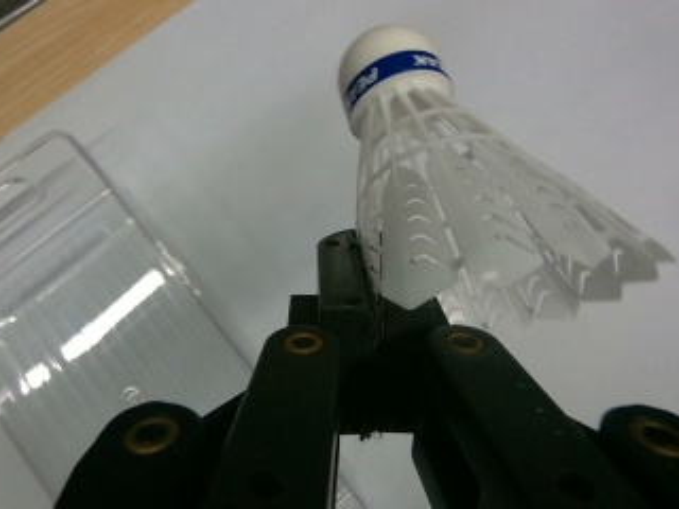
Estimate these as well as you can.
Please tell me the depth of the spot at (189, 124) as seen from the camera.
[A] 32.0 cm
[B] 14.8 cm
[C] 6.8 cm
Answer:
A
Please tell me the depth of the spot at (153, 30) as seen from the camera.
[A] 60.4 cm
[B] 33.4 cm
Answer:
B
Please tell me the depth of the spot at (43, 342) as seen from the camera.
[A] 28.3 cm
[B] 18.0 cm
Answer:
A
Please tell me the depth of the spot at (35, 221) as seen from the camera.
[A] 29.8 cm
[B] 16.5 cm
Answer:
A
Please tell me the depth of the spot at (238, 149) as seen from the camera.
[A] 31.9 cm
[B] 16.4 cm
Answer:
A
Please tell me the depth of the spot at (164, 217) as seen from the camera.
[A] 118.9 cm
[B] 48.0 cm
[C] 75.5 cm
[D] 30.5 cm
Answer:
D
